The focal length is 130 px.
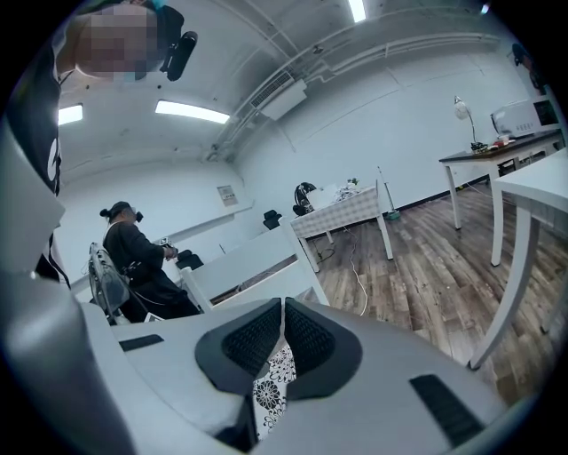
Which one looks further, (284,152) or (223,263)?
(284,152)

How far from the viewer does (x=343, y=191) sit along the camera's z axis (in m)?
1.252

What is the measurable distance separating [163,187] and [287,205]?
2786mm

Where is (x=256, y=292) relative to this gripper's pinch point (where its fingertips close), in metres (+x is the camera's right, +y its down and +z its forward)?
(-0.063, 0.135, 0.284)

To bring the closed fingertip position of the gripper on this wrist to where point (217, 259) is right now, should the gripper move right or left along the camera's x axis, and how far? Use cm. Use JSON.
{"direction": "left", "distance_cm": 17.3}

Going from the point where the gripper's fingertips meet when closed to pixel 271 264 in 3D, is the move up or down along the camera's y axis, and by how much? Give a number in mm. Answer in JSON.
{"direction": "down", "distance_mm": 47}

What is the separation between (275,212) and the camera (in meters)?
3.487

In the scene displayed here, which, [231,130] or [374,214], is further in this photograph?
[231,130]

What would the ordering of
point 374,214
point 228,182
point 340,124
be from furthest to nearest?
point 228,182
point 340,124
point 374,214

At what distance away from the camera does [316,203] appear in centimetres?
151.3

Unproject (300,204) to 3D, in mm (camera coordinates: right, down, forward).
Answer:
(273, -348, 1771)

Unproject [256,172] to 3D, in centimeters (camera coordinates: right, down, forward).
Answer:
(-60.9, -154.7, 341.9)

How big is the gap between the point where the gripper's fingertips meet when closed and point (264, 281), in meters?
0.310

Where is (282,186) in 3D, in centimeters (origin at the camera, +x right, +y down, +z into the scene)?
(6.9, -109.6, 322.1)

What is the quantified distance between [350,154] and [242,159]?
2743mm

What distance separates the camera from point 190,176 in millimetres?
2635

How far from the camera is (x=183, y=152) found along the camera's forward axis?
90.85 inches

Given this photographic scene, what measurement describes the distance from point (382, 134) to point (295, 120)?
1.804 meters

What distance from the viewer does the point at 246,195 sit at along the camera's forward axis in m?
3.701

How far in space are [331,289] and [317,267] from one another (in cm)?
47.8

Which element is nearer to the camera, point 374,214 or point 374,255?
point 374,214

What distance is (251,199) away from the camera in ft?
12.519

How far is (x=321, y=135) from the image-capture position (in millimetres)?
2393

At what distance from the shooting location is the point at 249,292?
1.266 ft

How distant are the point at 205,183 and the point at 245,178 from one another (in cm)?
115.8

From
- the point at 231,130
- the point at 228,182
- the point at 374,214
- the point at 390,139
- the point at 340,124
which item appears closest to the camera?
the point at 374,214

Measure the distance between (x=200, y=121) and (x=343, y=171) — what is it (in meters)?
3.057
